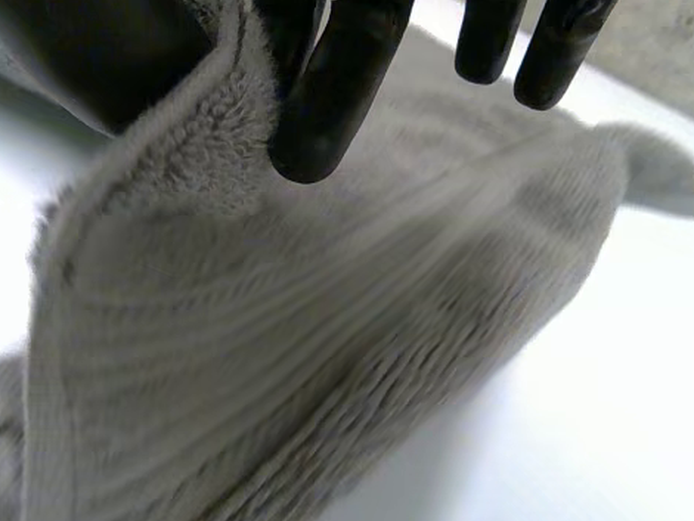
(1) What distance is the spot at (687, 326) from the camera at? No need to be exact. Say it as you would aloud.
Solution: thirty-two centimetres
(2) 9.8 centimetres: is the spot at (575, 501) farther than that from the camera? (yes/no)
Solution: yes
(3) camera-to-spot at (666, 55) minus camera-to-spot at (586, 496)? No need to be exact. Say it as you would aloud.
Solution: thirty-six centimetres
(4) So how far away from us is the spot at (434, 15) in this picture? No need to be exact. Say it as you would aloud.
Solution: sixty centimetres
